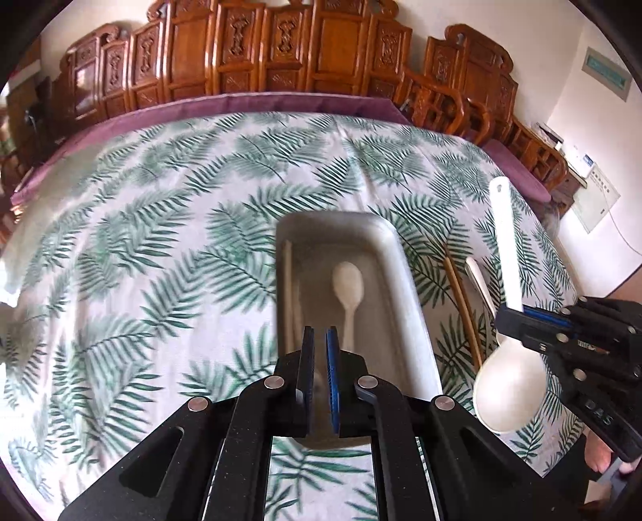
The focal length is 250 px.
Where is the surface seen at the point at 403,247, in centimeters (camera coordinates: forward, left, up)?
(30.4, -10.7, 3.3)

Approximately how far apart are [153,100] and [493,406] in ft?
4.92

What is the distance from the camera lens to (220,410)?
0.07m

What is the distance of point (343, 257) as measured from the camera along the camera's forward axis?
27.7 centimetres

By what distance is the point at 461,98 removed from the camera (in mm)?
549

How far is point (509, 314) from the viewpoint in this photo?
0.12m

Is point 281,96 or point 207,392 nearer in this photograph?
point 207,392

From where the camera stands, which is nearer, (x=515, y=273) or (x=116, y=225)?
(x=515, y=273)

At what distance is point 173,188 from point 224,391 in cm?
30.2

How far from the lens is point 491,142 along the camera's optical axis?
38.49 inches

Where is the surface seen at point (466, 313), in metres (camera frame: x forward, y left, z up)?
(0.257, -0.175, -0.048)

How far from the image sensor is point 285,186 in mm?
337

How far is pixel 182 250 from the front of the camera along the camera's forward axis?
0.847 ft

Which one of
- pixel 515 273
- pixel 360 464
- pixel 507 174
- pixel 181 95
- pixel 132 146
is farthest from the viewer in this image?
pixel 181 95

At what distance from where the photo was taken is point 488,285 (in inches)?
11.49

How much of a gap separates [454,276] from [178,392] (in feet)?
1.10

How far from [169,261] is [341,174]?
28.0 centimetres

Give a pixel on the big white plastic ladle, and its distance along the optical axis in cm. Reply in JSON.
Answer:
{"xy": [508, 385], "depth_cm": 11.1}
